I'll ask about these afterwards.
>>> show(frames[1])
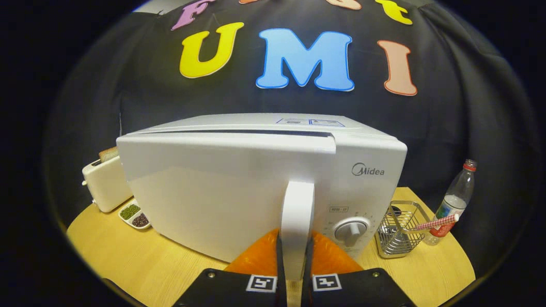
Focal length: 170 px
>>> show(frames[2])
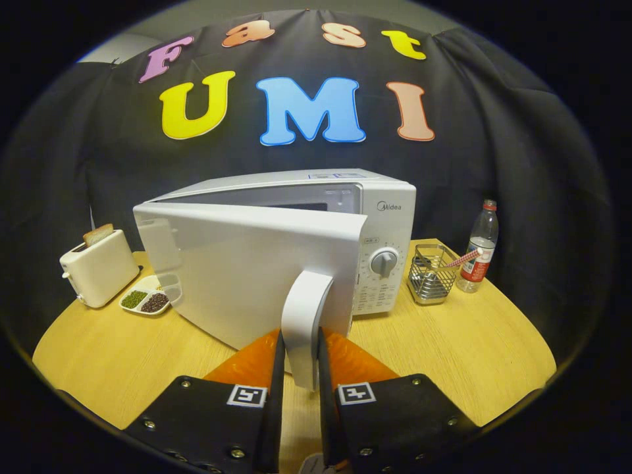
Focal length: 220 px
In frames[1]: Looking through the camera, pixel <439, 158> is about 43.1 centimeters away.
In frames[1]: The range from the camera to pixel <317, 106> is 55.0 centimeters.
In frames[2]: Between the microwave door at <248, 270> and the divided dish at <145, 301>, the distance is 40.1 centimeters.
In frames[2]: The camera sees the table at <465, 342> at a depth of 23.1 centimeters.
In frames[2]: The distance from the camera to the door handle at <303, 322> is 10.9 centimeters.
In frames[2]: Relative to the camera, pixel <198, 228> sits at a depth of 15.7 centimeters.
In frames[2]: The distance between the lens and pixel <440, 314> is 30.5 centimeters.
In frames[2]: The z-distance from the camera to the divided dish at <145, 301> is 34.3 centimeters.
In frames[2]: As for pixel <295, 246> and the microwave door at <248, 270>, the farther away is the microwave door at <248, 270>.
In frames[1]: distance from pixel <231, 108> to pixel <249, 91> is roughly 9.6 centimeters
